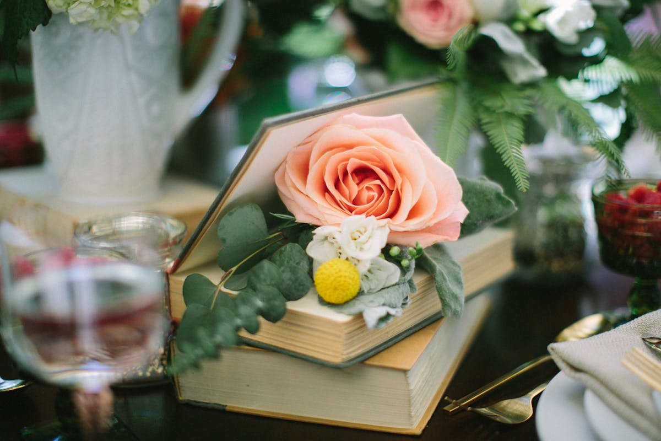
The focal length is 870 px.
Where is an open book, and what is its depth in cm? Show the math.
Position in the image: (308, 312)
Endpoints: (200, 222), (512, 265)
Size in pixels = sqrt((512 - 200)^2 + (265 - 222)^2) = 315 px
Physical size: about 16.1 cm
Distance = focal length * physical size / size in pixels = 870 * 16.1 / 315 = 44.5 cm
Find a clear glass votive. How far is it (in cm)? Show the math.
Position in the image: (142, 249)
Endpoints: (131, 213), (158, 381)
Size in pixels = sqrt((158 - 131)^2 + (381 - 213)^2) = 170 px
Physical size: about 9.2 cm
Distance = focal length * physical size / size in pixels = 870 * 9.2 / 170 = 47.1 cm
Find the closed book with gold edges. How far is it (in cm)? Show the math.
Position in the image: (341, 391)
Endpoints: (180, 398), (458, 364)
Size in pixels = sqrt((458 - 180)^2 + (398 - 364)^2) = 280 px
Physical size: about 14.2 cm
Distance = focal length * physical size / size in pixels = 870 * 14.2 / 280 = 44.1 cm
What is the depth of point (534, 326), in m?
0.547
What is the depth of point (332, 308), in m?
0.418
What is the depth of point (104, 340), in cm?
37.4
